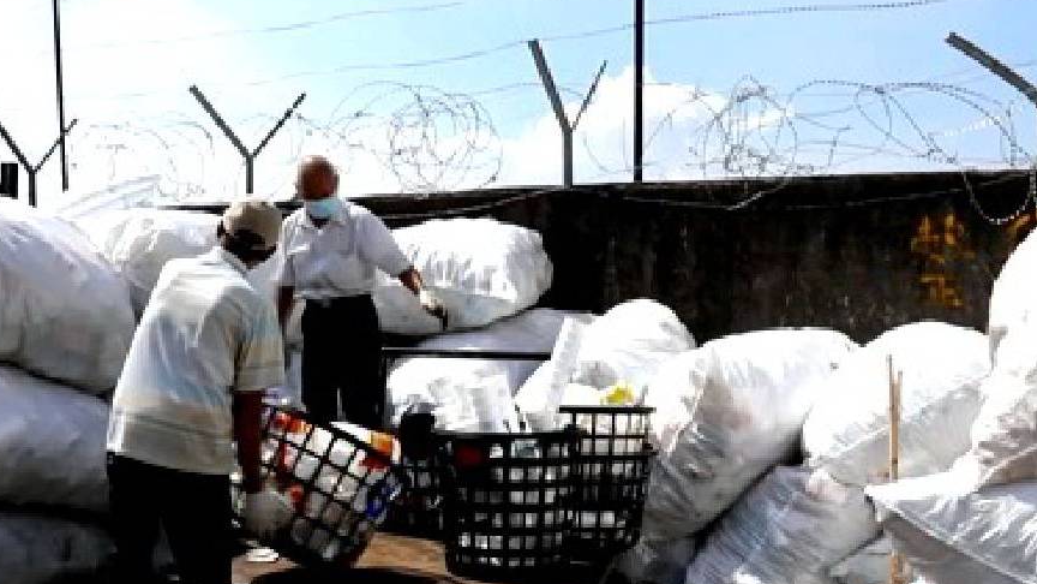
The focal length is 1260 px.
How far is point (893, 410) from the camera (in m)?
3.553
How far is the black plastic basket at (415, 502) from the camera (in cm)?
367.6
